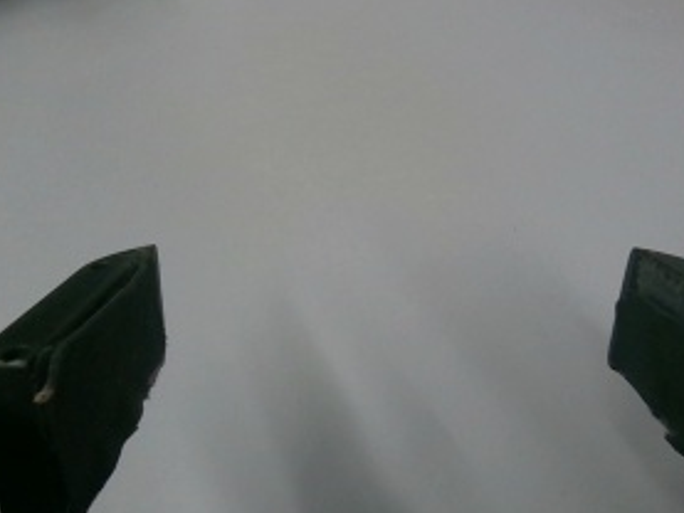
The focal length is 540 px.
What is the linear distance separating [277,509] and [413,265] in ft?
0.285

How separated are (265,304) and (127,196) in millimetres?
90

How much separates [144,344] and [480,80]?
0.208 meters

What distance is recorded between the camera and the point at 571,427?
14.4 cm

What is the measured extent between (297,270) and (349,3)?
191mm

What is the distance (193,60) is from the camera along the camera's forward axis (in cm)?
29.0

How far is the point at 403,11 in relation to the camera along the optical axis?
292 mm

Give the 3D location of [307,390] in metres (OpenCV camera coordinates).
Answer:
(-0.010, 0.040, 0.161)

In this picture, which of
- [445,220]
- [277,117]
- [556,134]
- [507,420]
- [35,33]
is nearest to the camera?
[507,420]

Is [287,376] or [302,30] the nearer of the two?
[287,376]

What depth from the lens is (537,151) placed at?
0.690 feet

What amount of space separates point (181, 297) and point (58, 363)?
5.03 inches

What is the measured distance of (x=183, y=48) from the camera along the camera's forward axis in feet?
0.982

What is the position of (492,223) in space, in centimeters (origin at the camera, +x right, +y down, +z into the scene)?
(5.3, -1.2, 19.1)

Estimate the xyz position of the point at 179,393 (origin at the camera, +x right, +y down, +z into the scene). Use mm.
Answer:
(-51, 42, 166)

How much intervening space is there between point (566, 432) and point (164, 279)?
0.140 m

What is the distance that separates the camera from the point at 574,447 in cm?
14.0

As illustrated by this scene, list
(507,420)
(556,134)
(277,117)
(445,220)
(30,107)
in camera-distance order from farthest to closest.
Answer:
(30,107) → (277,117) → (556,134) → (445,220) → (507,420)

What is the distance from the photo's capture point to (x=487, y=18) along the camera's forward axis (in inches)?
10.87

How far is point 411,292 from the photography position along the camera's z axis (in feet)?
0.582

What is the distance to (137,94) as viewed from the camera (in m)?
0.276

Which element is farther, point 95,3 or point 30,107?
point 95,3

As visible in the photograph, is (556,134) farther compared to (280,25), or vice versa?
(280,25)
